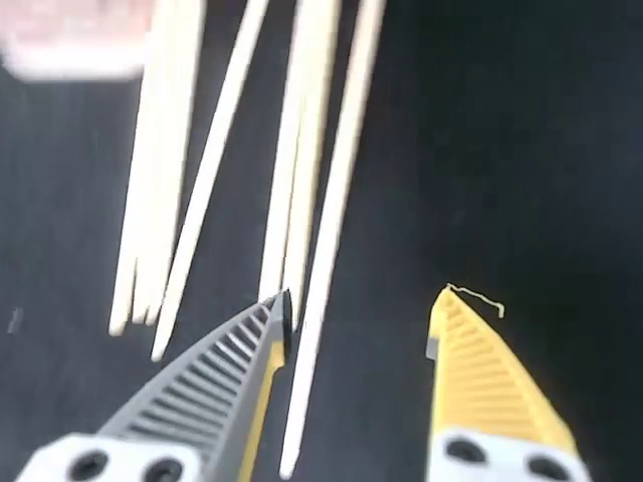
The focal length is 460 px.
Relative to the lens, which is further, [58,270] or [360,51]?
[58,270]

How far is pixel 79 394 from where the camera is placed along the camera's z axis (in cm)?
20.3

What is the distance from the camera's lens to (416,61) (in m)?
0.158

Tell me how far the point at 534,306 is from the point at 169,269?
14.0 centimetres

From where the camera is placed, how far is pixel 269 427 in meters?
0.190

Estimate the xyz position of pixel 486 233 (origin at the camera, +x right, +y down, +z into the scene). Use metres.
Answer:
(0.063, -0.001, 0.163)

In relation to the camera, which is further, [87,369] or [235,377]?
[87,369]

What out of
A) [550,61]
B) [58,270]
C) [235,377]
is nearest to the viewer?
[235,377]

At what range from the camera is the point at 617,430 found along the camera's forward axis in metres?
0.166

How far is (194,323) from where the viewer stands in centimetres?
18.8

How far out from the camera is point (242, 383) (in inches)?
3.73

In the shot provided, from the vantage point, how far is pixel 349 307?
17.6 cm

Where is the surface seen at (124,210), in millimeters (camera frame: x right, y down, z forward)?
(-75, -10, 185)

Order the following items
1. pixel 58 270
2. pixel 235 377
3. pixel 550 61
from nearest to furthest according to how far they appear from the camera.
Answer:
pixel 235 377
pixel 550 61
pixel 58 270

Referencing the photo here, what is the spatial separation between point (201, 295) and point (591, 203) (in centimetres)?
14.7

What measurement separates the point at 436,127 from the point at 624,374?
111 millimetres

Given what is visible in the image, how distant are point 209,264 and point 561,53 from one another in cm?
14.6

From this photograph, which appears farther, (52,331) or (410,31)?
(52,331)

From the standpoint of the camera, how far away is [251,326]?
0.114 meters

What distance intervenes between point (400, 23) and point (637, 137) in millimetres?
87

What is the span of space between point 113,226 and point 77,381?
73 millimetres

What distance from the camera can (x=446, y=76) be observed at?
0.157 metres

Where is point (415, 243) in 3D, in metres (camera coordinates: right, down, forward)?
(0.039, 0.003, 0.168)
